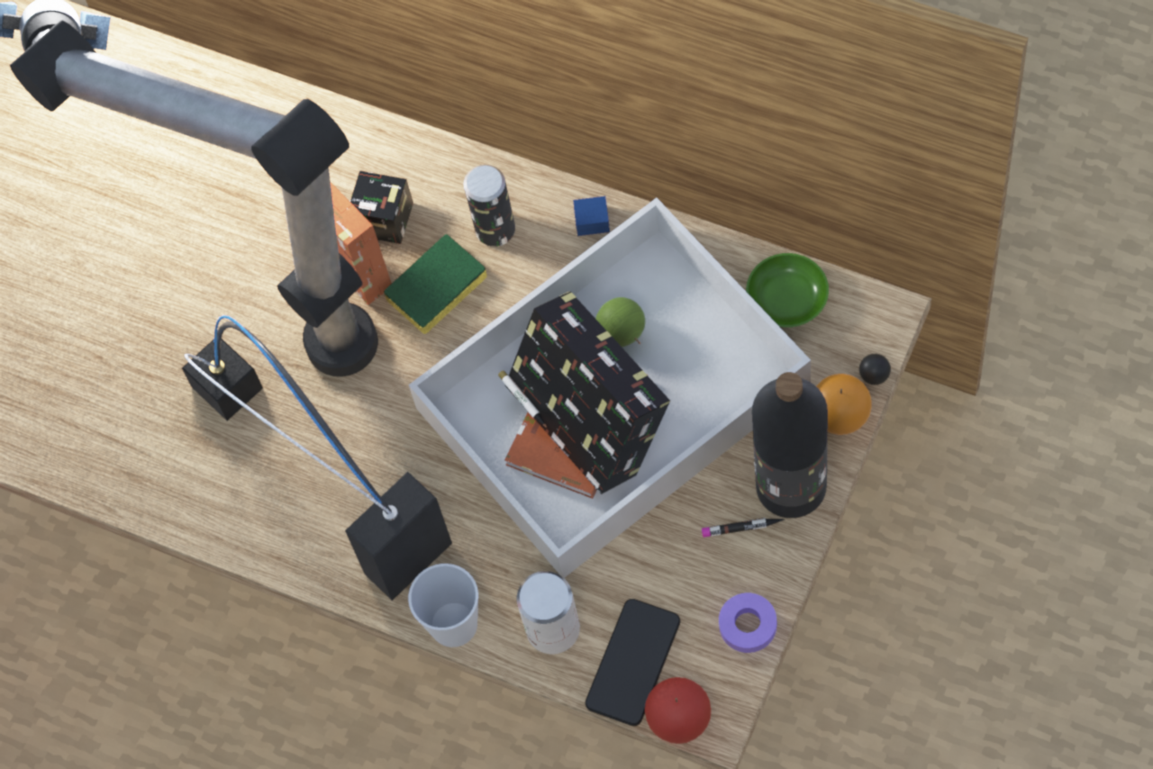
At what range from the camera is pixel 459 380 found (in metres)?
3.422

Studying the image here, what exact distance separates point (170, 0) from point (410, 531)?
1.386 metres

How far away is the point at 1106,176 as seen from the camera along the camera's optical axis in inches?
176.12

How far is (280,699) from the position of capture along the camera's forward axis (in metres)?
4.220

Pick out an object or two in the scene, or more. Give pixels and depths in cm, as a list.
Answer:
- box [587, 392]: 325.9 cm
- can [489, 205]: 339.5 cm

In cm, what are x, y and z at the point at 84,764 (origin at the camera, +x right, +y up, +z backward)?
(-76.9, -59.3, -420.2)

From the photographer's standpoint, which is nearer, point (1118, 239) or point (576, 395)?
point (576, 395)

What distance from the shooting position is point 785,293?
343.8cm

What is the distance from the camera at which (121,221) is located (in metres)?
3.563

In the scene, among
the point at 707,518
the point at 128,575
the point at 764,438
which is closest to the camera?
the point at 764,438

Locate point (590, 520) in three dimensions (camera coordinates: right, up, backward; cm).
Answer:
(1.7, -16.8, -333.5)

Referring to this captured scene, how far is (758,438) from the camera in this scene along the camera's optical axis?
123.44 inches

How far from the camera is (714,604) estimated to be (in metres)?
3.280

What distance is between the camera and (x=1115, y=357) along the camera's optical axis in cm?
434.0

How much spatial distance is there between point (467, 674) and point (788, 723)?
1.664ft

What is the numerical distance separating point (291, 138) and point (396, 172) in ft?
2.381

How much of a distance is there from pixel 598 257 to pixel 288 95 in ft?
1.678
